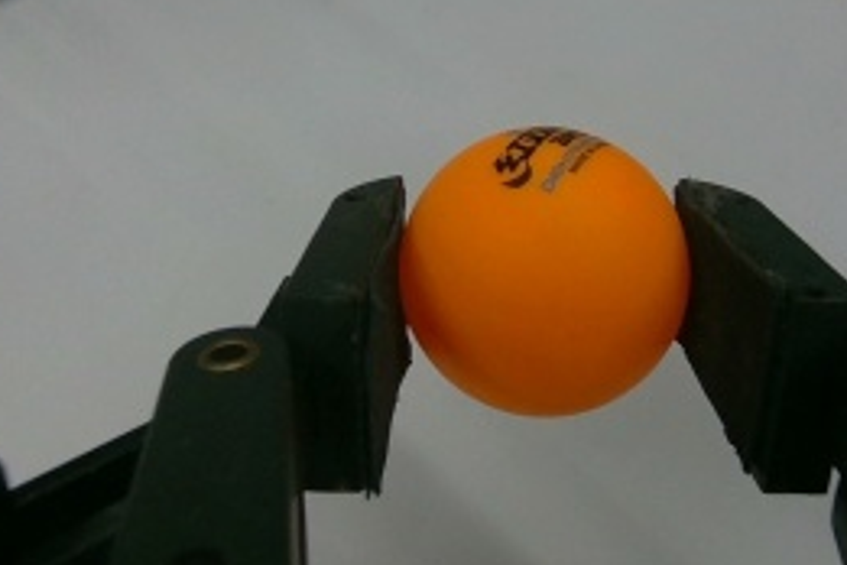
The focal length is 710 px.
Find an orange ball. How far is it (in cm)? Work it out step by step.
Location: (543, 267)
Opposite edges: (543, 128), (543, 414)
Size in the image = 414 - 128 = 286 px
True size ≈ 3.4 cm
Depth = focal length · true size / size in the image = 710 · 3.4 / 286 = 8.4 cm
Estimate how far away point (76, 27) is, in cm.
24.2
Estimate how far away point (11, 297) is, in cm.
18.4
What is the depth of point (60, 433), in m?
0.165
